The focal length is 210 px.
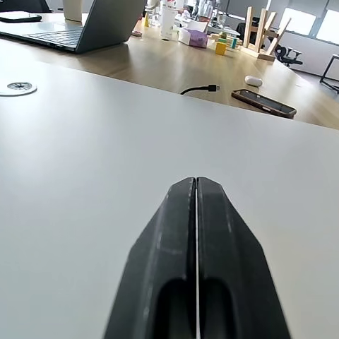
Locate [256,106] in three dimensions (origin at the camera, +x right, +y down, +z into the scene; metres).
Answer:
(0.211, -0.151, 0.508)

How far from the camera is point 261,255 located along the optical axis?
6.0 cm

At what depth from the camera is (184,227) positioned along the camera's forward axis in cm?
6.5

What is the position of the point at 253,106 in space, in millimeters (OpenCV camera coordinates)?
(202, -151, 508)

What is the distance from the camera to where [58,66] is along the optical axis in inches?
16.35

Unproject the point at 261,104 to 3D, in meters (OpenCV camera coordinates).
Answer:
(0.219, -0.156, 0.502)

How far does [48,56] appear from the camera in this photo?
496 mm

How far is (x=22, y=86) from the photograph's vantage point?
32.6 centimetres

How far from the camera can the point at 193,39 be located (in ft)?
3.907

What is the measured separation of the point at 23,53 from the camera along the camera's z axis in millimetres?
481

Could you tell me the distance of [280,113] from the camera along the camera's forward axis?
482mm

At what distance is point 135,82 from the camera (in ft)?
1.522
